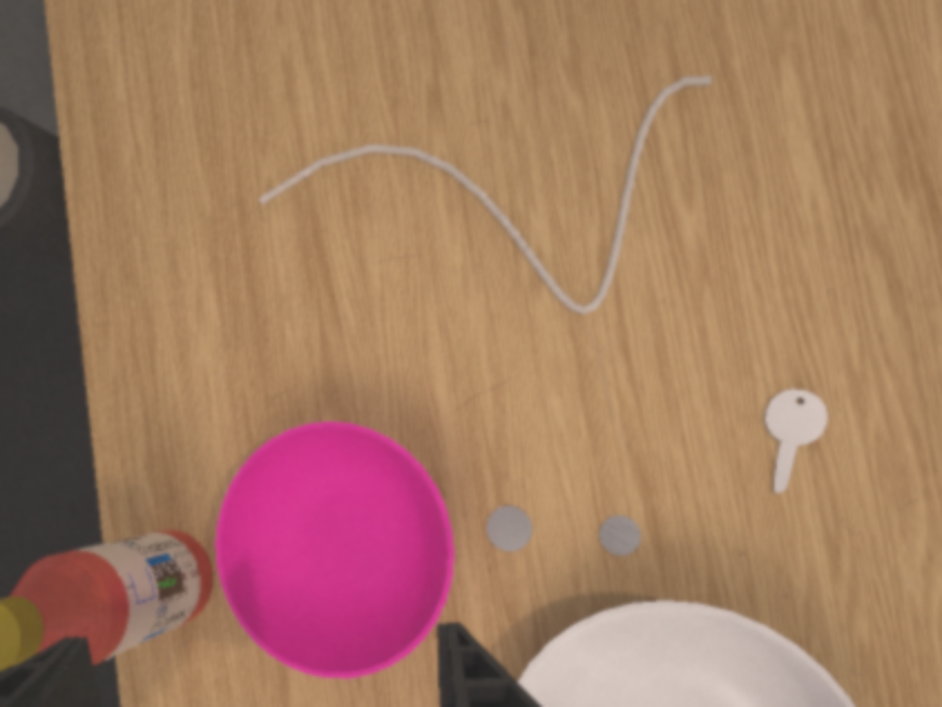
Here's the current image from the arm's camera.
The key at x=793, y=429 is positioned to the gripper's right.
The forward offset of the bowl at x=335, y=549 from the gripper's fingertips along the tool axis is 23.4 cm.
In the left-right direction, the coin at x=510, y=527 is displaced from the claw by 8.8 cm to the right.
Taken left-right from the claw, the bottle at x=97, y=598 is located 11.9 cm to the left.
Distance from the fingertips to the coin at x=619, y=536: 25.8 cm.
The estimated depth of the bottle at x=97, y=598 from the camera is 33.3 cm.
